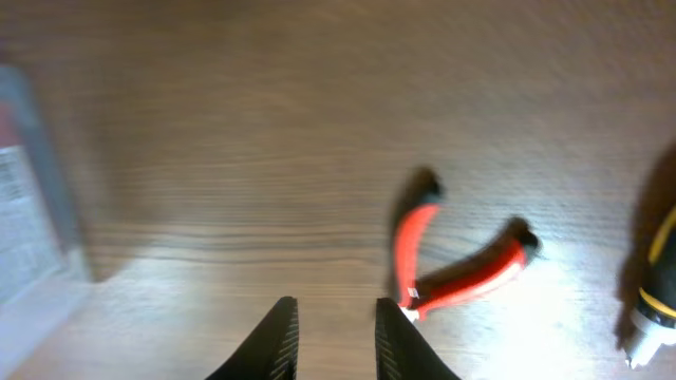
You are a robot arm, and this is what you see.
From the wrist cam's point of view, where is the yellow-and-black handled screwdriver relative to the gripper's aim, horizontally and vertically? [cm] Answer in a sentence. The horizontal and vertical correction to target the yellow-and-black handled screwdriver is 16.4 centimetres to the right and 6.1 centimetres down.
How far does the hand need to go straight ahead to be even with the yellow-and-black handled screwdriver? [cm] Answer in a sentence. In the pointing direction, the distance still to close between the jaws and the yellow-and-black handled screwdriver is 6.2 centimetres.
